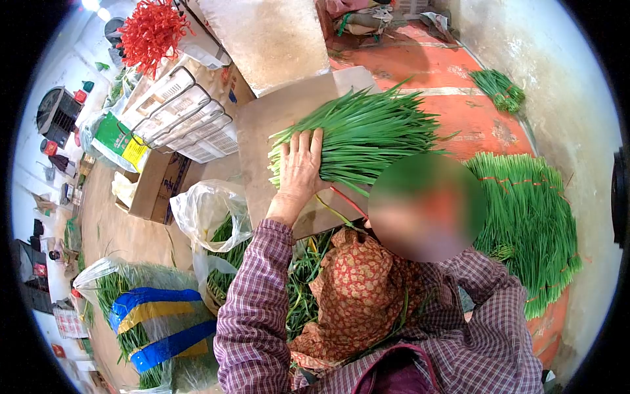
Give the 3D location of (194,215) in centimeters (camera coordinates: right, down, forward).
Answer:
(-30.9, 4.1, 42.5)

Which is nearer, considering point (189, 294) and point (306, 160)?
point (306, 160)

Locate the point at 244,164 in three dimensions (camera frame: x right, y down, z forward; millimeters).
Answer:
(-194, -87, 484)

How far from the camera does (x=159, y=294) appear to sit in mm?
442

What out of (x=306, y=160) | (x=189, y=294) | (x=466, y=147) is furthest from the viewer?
(x=466, y=147)

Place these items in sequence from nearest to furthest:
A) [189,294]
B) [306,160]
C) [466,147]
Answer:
[306,160] < [189,294] < [466,147]

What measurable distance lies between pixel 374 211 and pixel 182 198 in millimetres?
415

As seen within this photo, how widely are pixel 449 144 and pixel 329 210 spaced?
70.9cm

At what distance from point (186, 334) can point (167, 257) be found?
68.3 centimetres

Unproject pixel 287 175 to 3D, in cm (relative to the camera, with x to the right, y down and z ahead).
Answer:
(-5.8, -4.1, 35.4)

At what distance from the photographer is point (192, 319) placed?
0.496m

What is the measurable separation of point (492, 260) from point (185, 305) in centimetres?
86.5

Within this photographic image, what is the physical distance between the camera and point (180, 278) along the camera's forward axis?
61.5 cm

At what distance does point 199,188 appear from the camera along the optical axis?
0.413 metres

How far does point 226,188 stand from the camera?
0.444 meters

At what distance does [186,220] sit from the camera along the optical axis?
1.346 ft

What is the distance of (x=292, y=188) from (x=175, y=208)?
1.029 ft

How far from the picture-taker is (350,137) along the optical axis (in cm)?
36.8

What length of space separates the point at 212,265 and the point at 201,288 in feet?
0.363

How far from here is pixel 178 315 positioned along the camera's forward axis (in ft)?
1.447

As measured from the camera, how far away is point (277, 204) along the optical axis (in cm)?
33.0
